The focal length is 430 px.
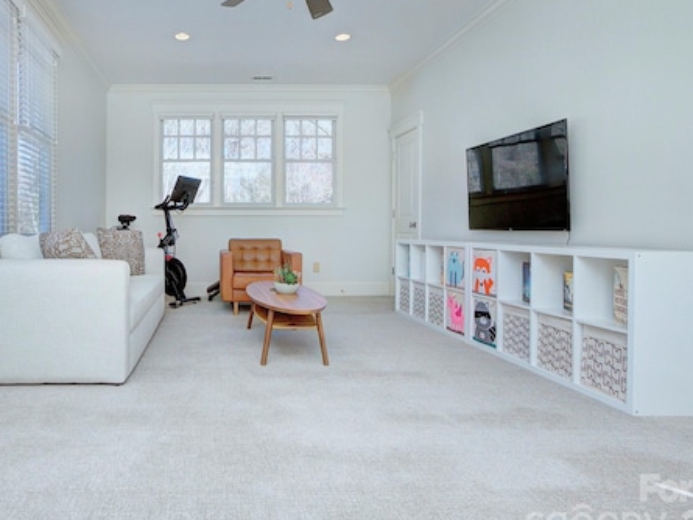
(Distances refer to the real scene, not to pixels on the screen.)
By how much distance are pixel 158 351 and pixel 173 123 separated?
12.1 ft

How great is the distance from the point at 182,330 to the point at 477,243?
8.42ft

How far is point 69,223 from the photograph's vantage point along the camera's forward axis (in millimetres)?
4032

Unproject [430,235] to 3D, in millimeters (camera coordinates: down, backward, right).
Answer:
(-286, -4927, 911)

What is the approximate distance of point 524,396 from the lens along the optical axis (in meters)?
2.48

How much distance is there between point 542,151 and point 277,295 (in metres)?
2.13

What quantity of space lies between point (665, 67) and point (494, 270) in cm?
153

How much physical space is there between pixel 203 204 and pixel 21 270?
3.52 m

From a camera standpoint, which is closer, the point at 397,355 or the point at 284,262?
the point at 397,355

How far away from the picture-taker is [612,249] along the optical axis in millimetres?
2446

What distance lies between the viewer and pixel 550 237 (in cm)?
320

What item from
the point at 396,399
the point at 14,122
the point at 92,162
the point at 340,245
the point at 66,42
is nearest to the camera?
the point at 396,399

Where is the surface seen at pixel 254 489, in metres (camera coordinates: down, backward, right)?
(0.76, -1.45, -0.31)

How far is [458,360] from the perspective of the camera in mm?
3110

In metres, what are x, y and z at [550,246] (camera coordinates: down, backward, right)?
(-0.10, -2.95, 1.30)

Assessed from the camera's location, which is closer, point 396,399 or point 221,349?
point 396,399

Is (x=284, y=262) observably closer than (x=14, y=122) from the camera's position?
No

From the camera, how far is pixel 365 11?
3648 millimetres

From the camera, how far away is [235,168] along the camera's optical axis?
570 centimetres

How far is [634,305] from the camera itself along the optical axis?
2235mm

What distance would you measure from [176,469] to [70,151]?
3.78m

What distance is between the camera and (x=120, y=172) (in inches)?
213

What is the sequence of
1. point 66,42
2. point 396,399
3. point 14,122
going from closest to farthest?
point 396,399 → point 14,122 → point 66,42
